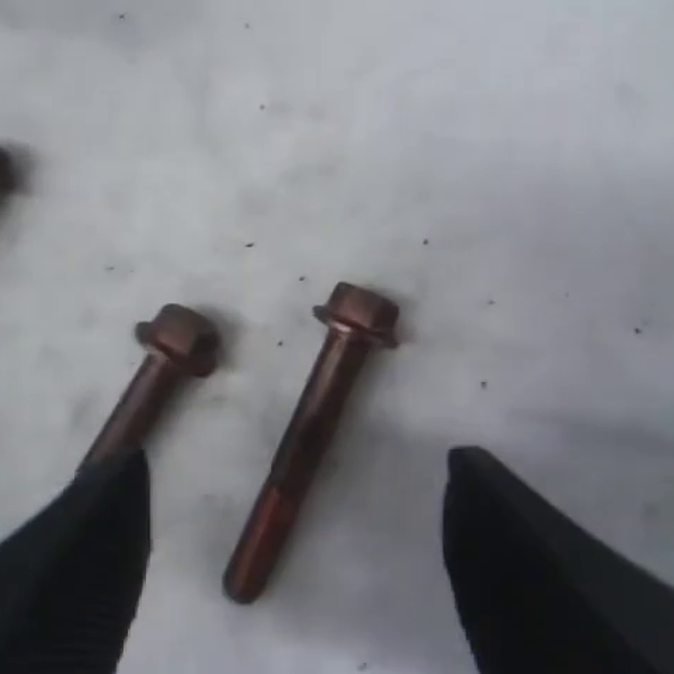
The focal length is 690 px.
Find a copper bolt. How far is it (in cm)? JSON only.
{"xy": [302, 443], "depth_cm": 15.3}
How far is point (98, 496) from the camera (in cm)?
9.6
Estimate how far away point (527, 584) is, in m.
0.086
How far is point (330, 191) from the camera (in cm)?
16.5
